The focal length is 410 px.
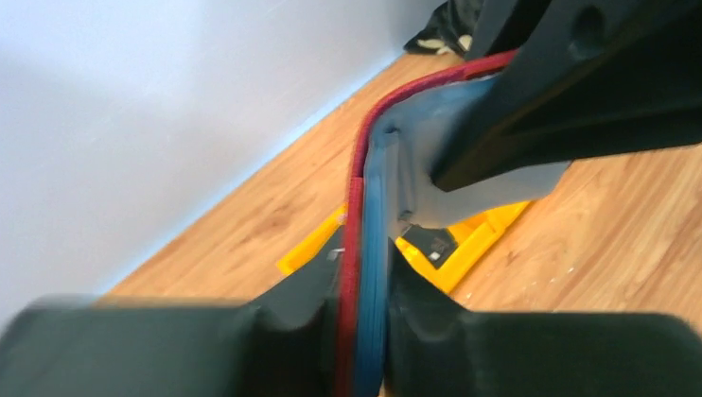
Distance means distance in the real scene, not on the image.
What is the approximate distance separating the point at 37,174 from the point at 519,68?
2.397 ft

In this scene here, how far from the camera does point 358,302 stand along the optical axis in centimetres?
8.6

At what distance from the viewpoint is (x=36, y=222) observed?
63.9 centimetres

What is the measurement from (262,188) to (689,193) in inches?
25.92

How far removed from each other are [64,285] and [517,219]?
0.738 meters

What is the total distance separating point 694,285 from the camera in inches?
16.77

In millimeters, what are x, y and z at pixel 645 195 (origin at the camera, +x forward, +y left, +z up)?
(512, -382, 4)

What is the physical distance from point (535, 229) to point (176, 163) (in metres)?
0.602

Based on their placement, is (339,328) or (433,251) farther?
(433,251)

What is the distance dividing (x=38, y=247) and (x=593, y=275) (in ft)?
2.629

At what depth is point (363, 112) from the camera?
0.838 m

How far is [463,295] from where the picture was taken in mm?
509

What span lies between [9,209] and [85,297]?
20.0cm

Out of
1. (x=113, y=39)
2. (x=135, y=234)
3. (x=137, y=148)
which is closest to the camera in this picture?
(x=113, y=39)

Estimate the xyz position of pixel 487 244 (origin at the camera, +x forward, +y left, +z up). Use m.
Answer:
(0.511, -0.173, -0.058)

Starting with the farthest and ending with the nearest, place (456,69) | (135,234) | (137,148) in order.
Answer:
(135,234) > (137,148) > (456,69)

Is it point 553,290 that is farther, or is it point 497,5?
point 553,290

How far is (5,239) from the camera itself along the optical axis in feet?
2.049

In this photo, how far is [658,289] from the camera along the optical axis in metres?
0.435

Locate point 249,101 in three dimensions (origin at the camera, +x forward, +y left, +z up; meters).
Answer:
(0.776, 0.192, 0.184)

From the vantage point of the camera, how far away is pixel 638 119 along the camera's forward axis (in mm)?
107

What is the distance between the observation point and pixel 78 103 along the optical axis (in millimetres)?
612

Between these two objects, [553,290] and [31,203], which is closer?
[553,290]
